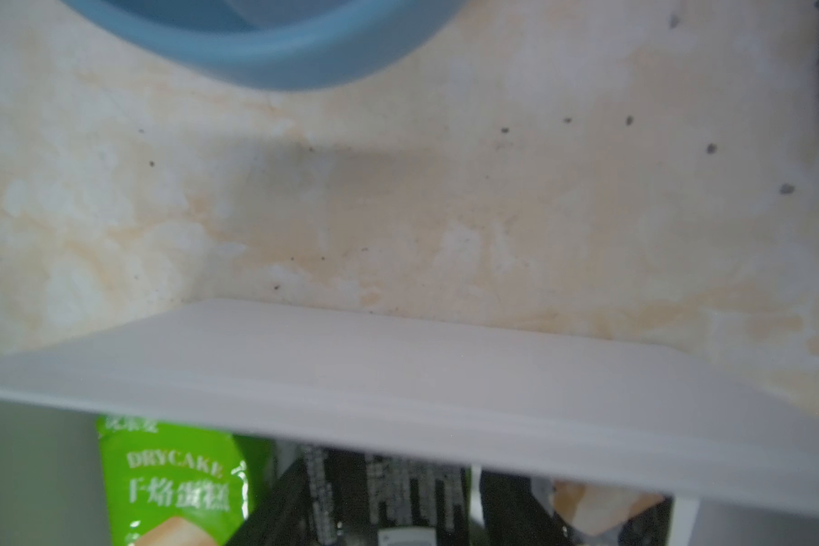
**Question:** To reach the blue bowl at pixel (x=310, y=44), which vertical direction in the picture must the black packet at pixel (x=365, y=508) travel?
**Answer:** up

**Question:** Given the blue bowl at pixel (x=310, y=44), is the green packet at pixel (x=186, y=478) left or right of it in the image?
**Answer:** left

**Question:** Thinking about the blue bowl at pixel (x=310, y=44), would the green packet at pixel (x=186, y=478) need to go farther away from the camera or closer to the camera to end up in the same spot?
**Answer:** closer

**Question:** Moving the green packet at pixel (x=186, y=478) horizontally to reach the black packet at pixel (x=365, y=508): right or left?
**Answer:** right

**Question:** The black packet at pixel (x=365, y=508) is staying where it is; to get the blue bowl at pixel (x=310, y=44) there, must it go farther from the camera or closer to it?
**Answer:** farther

